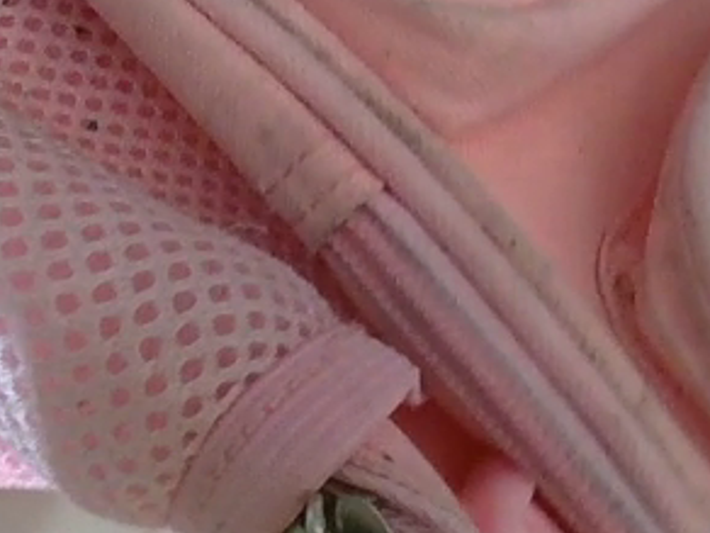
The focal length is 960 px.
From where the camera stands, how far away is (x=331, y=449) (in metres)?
0.082

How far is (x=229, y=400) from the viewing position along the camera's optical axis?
84 millimetres

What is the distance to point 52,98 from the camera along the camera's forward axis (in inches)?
4.38

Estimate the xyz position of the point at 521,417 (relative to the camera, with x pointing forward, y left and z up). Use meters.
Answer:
(0.106, -0.018, -0.017)

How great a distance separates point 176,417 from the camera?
0.272 ft

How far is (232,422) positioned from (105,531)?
0.084 metres

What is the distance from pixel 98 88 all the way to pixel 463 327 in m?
0.051

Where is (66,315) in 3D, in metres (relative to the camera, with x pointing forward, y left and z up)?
(0.083, 0.025, -0.004)

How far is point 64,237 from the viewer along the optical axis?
0.085 m

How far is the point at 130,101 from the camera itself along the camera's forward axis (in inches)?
4.49

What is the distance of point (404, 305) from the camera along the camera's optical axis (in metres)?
0.110

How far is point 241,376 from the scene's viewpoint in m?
0.084

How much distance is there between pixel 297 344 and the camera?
88mm

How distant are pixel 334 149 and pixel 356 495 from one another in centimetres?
4.0

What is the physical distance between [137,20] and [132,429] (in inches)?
1.87

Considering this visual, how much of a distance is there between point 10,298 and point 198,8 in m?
0.041

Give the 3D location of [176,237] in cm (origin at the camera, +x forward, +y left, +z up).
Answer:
(9.0, 1.7, 0.3)
